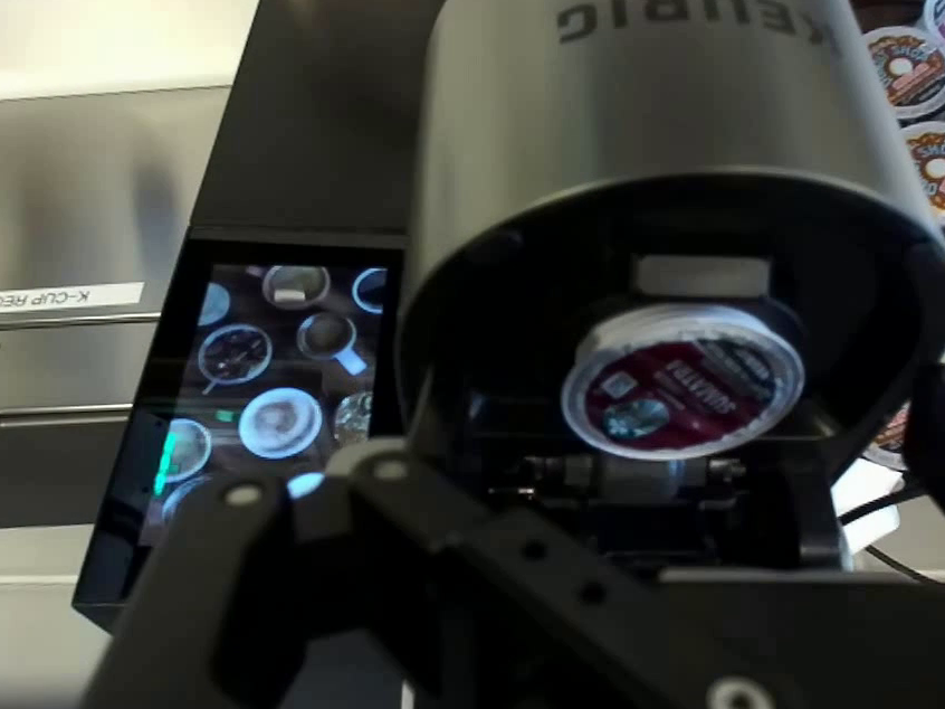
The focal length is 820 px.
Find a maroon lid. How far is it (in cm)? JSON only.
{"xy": [683, 384], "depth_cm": 17.3}
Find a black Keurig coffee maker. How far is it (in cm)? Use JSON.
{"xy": [660, 93], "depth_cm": 14.8}
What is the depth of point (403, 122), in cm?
31.4
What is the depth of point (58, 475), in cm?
40.2
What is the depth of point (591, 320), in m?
0.164
